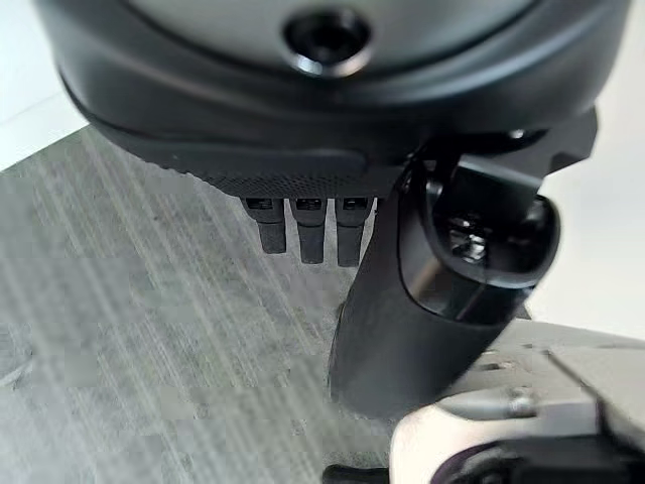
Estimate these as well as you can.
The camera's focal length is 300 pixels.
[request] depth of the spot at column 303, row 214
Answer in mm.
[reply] roughly 136mm
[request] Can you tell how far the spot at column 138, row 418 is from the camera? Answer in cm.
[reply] roughly 51.6cm
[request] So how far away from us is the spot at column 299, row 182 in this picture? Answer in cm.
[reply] roughly 7.4cm
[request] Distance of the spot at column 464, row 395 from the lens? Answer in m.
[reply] roughly 0.078m
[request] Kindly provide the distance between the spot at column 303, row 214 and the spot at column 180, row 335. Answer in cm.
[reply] roughly 49.4cm
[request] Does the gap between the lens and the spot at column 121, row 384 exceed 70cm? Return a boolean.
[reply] false
